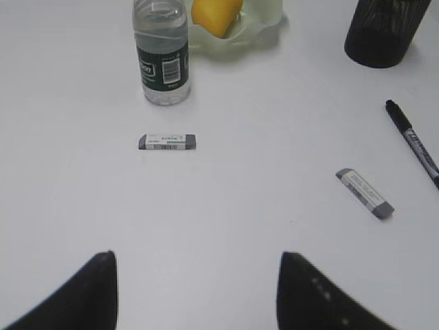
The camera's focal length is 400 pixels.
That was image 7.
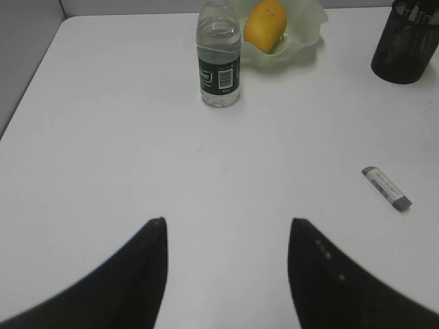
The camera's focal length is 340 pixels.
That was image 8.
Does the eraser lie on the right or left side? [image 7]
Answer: left
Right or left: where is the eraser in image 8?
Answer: right
